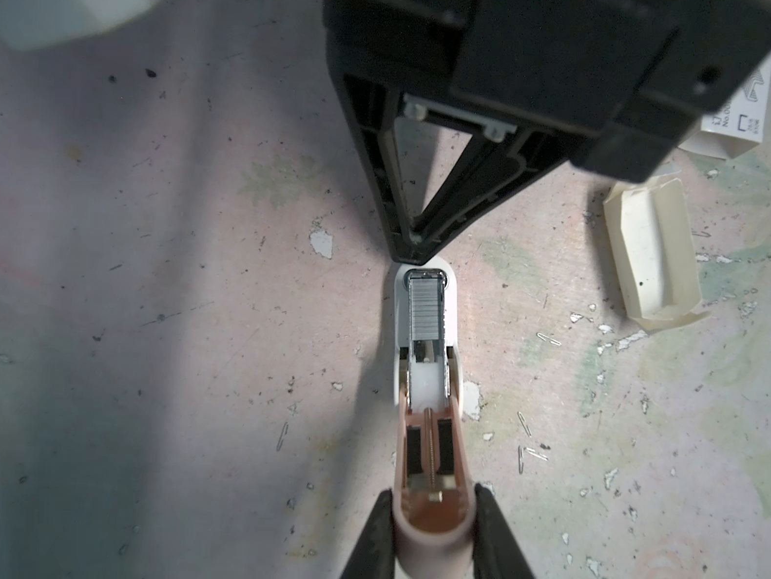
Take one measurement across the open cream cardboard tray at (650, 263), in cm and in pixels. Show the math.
True size ≈ 4.0 cm
Edge pixels: (614, 261), (693, 245)
Size in pixels = sqrt((693 - 614)^2 + (261 - 245)^2) = 81 px
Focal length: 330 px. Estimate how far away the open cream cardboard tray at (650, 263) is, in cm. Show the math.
Depth = focal length * true size / size in pixels = 330 * 4.0 / 81 = 16.3 cm
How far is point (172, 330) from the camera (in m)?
0.14
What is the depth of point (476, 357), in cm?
15.5
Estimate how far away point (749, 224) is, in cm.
17.1
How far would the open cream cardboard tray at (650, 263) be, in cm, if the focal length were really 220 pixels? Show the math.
Depth = focal length * true size / size in pixels = 220 * 4.0 / 81 = 10.9 cm
